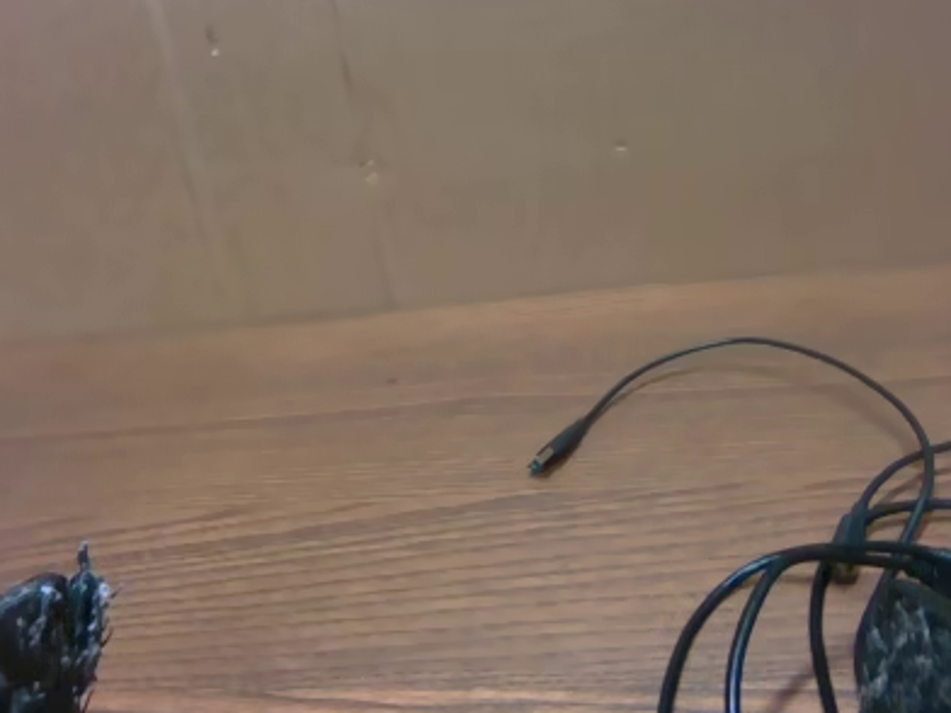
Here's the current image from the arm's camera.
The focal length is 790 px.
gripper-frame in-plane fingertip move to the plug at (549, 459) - right 31 millimeters / down 170 millimeters
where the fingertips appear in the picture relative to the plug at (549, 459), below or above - below
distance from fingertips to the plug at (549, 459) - 335 millimeters
